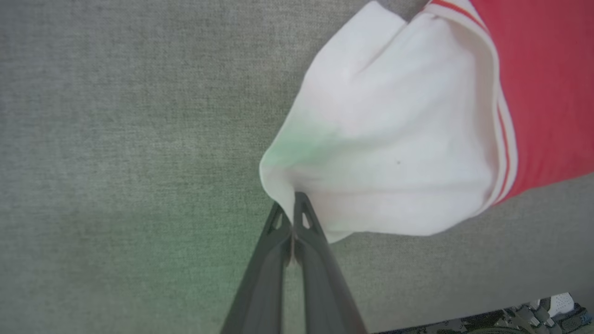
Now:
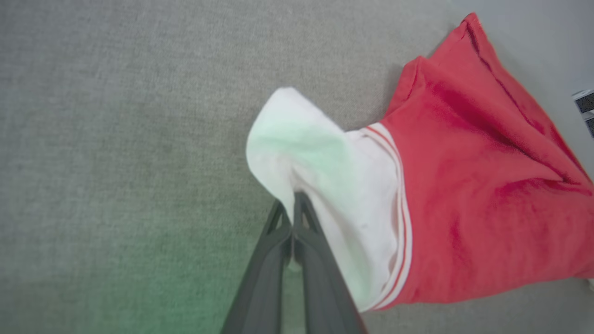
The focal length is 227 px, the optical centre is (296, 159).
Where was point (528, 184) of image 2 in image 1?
out of view
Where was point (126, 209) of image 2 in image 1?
[206, 50]
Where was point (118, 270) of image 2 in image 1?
[207, 110]
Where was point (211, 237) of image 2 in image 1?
[293, 79]
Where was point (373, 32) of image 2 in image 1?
out of view
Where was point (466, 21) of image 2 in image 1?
out of view
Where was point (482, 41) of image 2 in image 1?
out of view
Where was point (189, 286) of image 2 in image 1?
[275, 127]
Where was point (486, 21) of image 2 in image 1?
out of view
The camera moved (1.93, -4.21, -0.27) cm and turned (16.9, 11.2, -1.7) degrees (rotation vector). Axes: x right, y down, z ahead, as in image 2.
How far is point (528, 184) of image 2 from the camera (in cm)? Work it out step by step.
Same point in image 1: out of view, so can't triangulate
Estimated depth ≈ 18.0 cm
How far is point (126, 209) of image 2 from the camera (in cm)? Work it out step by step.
Same point in image 1: (206, 50)
Lens distortion: small
Without the rotation = (206, 50) rotated by (-16.9, -11.2, 1.7) degrees = (164, 115)
Disparity in y = 115 − 209 = -94 px
Pixels from centre = 115 − 159 = -44 px
Depth = (focal length × move down − pixels from centre × move ahead) / disparity = (227 × (-4.21) − (-44) × (-0.27)) / (-94) = (-955.67 − 11.88) / (-94) = -967.55 / (-94) = 10.3 cm
